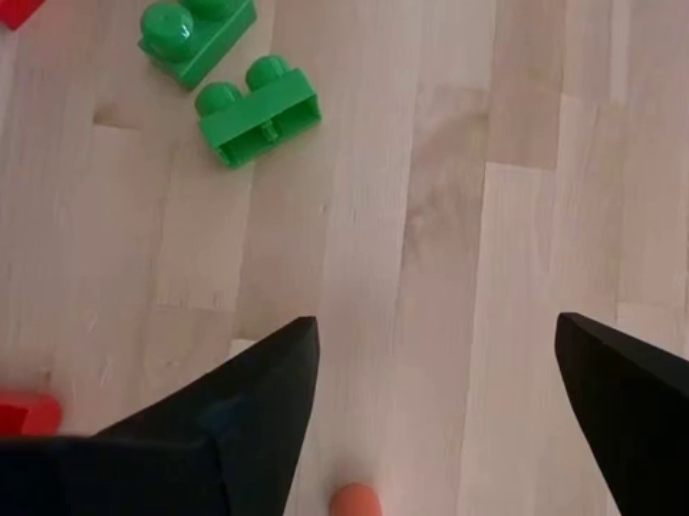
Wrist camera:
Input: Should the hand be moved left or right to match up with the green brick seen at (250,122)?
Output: Measured against the claw, the green brick seen at (250,122) lies left.
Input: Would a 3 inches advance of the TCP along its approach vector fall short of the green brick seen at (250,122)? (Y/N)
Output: Y
